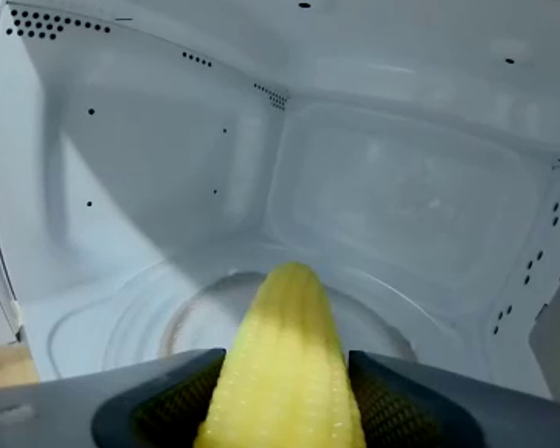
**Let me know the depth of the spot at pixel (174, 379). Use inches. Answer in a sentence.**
From the lens, the spot at pixel (174, 379) is about 2.4 inches away.

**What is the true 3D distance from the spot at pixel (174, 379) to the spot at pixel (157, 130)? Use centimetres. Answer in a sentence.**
Measured in 3D, the distance from the spot at pixel (174, 379) to the spot at pixel (157, 130) is 18.1 centimetres.

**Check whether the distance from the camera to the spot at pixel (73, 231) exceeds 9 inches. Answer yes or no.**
no

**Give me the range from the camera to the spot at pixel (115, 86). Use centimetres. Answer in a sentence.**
From the viewpoint of this photo, the spot at pixel (115, 86) is 13.1 centimetres away.

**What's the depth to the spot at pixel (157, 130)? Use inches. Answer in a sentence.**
Along the camera's viewing axis, the spot at pixel (157, 130) is 6.9 inches out.

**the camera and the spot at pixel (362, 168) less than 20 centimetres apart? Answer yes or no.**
no

